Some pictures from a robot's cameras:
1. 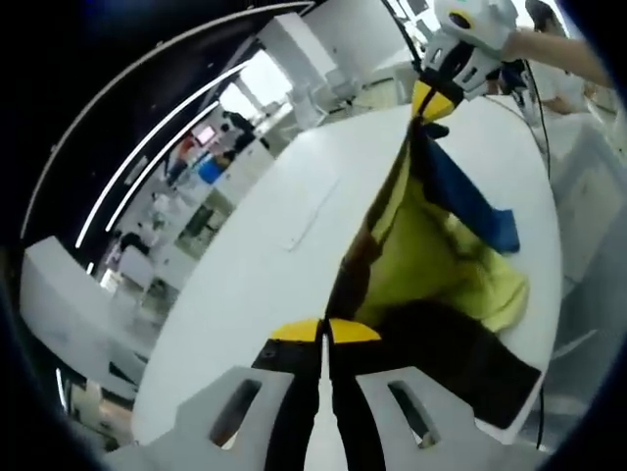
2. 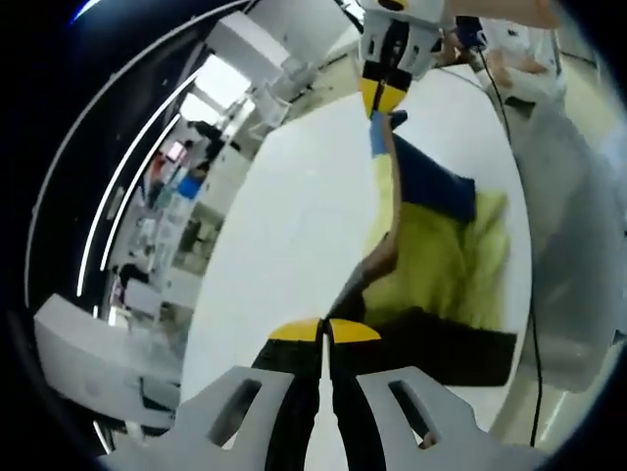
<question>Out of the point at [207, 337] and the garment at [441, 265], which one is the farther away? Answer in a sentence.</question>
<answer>Of the point at [207, 337] and the garment at [441, 265], the one sitting further away is the point at [207, 337].</answer>
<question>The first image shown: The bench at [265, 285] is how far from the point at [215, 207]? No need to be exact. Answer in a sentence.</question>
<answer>The actual distance between the point at [215, 207] and the bench at [265, 285] is close to 275cm.</answer>
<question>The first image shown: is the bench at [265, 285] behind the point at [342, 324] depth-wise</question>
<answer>Yes</answer>
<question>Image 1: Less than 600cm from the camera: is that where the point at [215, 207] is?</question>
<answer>Yes</answer>
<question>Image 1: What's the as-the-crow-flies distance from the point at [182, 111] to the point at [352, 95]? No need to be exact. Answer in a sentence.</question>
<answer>The real-world distance between the point at [182, 111] and the point at [352, 95] is approximately 490cm.</answer>
